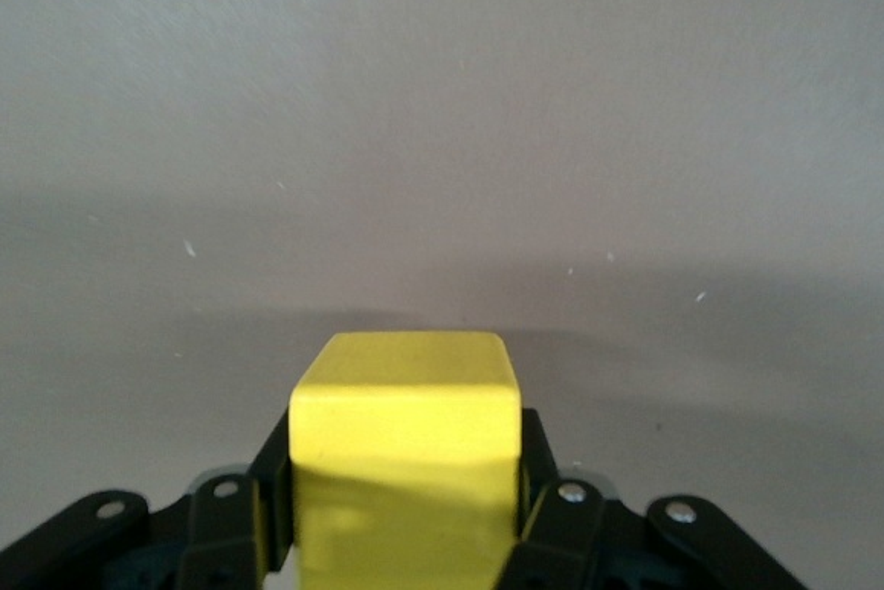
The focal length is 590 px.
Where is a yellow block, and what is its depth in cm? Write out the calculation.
Position in the image: (402, 418)
Edge pixels: (292, 460), (518, 460)
Size in pixels = 518 - 292 = 226 px
Real size: about 5.0 cm
Distance = focal length * real size / size in pixels = 590 * 5.0 / 226 = 13.1 cm
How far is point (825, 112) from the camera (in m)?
0.207
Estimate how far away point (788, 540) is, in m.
0.229
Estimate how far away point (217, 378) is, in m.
0.231
